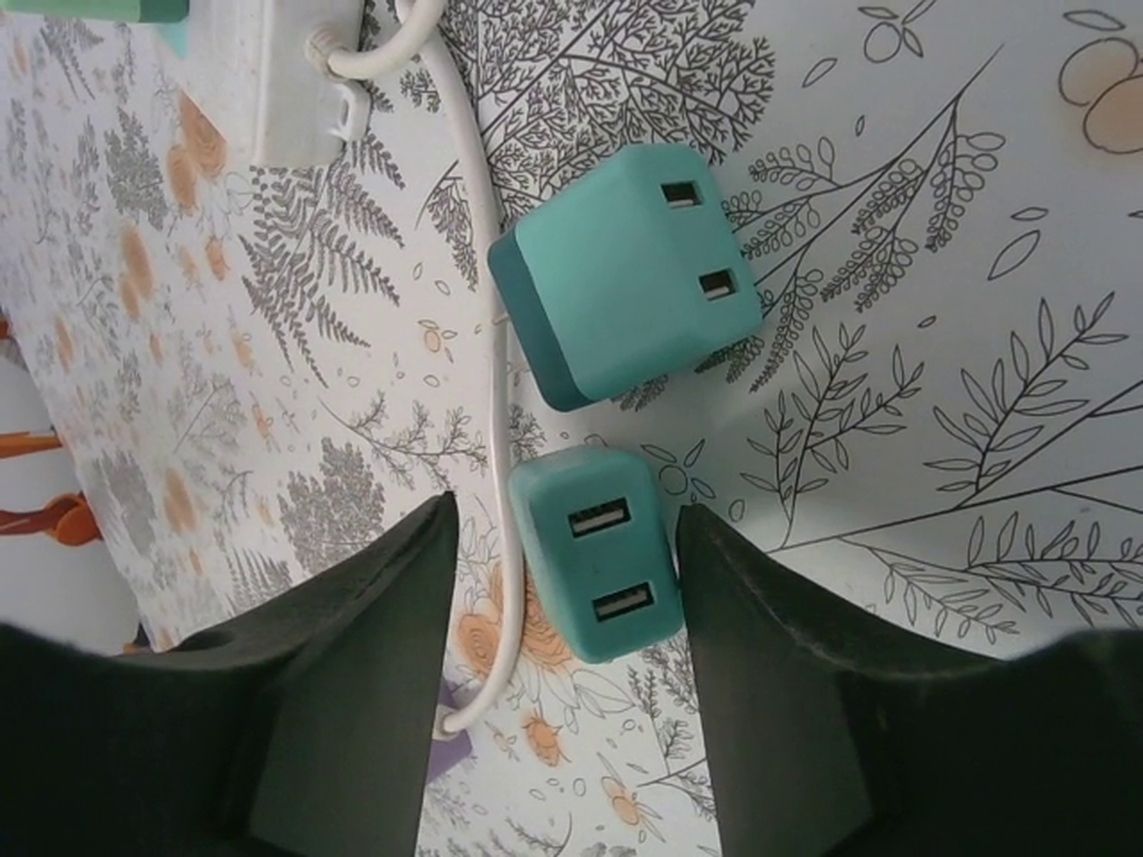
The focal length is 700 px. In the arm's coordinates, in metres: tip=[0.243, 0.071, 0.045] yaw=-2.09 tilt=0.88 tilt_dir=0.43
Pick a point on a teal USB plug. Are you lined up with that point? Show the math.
Teal USB plug: pixel (597, 575)
Where the gripper would land if it went straight down: (566, 515)
Error right in the picture ≈ 0.008 m
Error up in the picture ≈ -0.012 m
Picture right, in the arm's axes = (cos(yaw), sin(yaw)) = (cos(-2.09), sin(-2.09)) = (-0.496, -0.868)
Picture up, in the arm's axes = (-sin(yaw), cos(yaw)) = (0.868, -0.496)
Move = error right · picture right + error up · picture up = 0.008 · (-0.496, -0.868) + (-0.012) · (0.868, -0.496) = (-0.014, -0.001) m
Target = tip + move = (0.243, 0.071) + (-0.014, -0.001) = (0.229, 0.070) m
Distance to move = √((-0.014)² + (-0.001)²) = 0.014 m
Lined up (within 0.02 m)? 0.014 < 0.02, so yes
